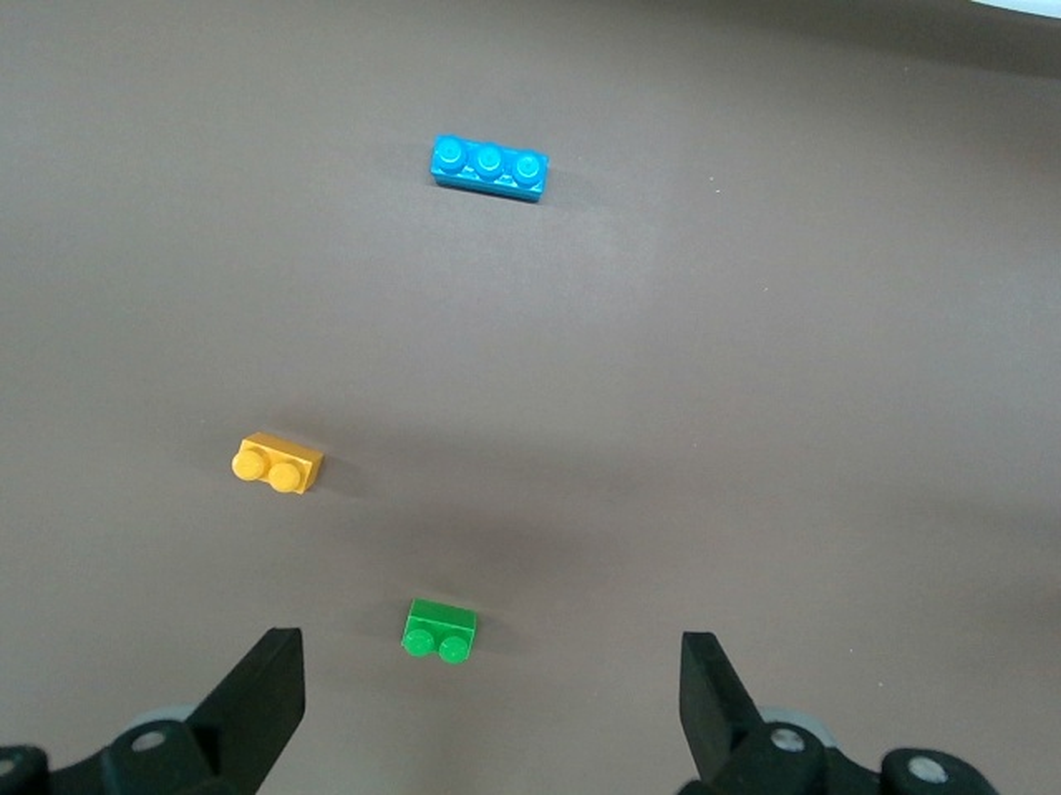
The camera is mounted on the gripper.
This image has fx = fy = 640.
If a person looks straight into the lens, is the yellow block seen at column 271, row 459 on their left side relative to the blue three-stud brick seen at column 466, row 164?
no
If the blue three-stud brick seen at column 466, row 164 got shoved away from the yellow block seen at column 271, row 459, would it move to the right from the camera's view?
yes
